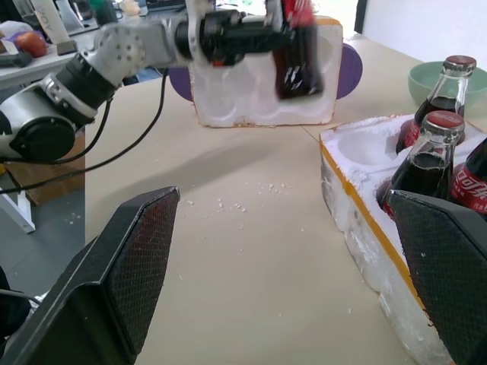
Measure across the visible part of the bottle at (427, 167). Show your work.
Physical size: about 4.2 cm
Endpoints: (407, 156), (451, 181)
Size in pixels = sqrt((451 - 407)^2 + (181 - 156)^2) = 51 px
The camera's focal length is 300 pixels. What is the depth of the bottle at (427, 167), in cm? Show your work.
Depth = focal length * physical size / size in pixels = 300 * 4.2 / 51 = 24.7 cm
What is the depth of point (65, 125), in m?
0.33
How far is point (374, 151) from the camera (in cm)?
37.0
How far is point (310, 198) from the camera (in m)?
0.43
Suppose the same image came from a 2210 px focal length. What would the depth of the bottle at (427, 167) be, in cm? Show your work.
Depth = focal length * physical size / size in pixels = 2210 * 4.2 / 51 = 182.0 cm
